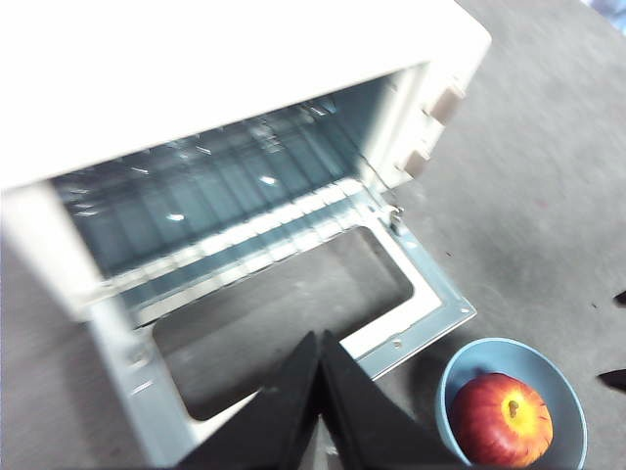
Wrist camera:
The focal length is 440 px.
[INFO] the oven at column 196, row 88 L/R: Left
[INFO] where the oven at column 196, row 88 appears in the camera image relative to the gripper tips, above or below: Above
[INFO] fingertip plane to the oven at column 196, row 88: 7 in
